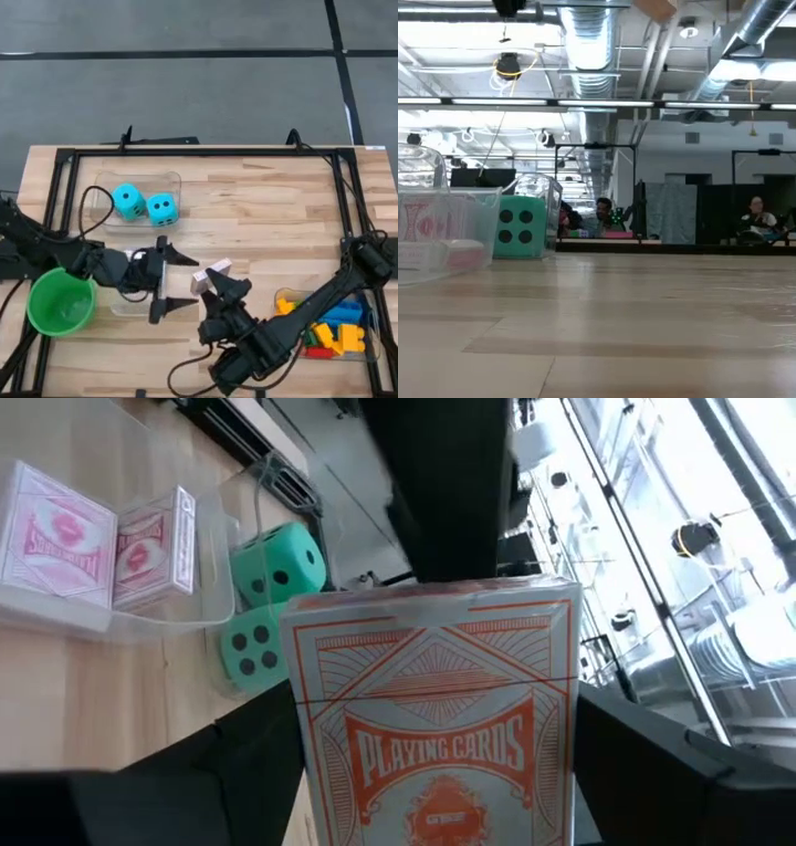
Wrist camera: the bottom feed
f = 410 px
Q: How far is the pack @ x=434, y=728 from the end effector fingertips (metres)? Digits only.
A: 0.020
